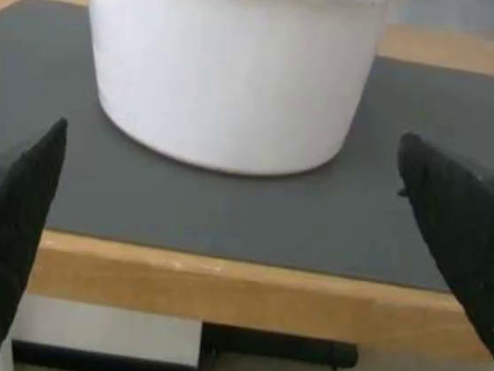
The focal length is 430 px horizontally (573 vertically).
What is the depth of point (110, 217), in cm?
23.5
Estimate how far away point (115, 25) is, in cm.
26.0
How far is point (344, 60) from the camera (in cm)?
26.0
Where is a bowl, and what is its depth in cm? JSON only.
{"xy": [234, 65], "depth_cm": 24.1}
